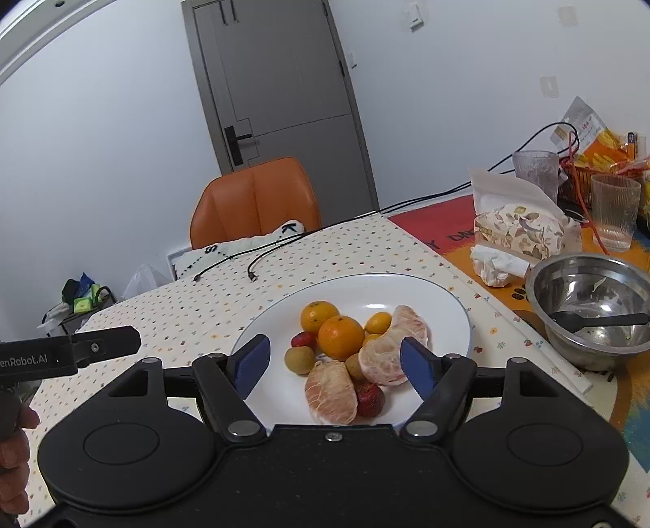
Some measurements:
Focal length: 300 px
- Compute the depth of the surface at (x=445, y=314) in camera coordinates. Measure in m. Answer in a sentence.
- The distance from the camera to the surface at (x=445, y=314) is 0.252 metres.
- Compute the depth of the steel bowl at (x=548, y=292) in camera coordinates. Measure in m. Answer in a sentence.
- The distance from the camera to the steel bowl at (x=548, y=292) is 0.235 metres.
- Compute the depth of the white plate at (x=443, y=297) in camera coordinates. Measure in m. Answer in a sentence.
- The distance from the camera to the white plate at (x=443, y=297) is 0.266 metres.
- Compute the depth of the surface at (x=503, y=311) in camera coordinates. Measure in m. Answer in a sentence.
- The distance from the camera to the surface at (x=503, y=311) is 0.268 metres.
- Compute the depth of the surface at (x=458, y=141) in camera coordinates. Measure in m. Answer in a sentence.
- The distance from the camera to the surface at (x=458, y=141) is 0.968 metres.
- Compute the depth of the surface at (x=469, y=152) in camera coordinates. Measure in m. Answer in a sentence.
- The distance from the camera to the surface at (x=469, y=152) is 0.939 metres.
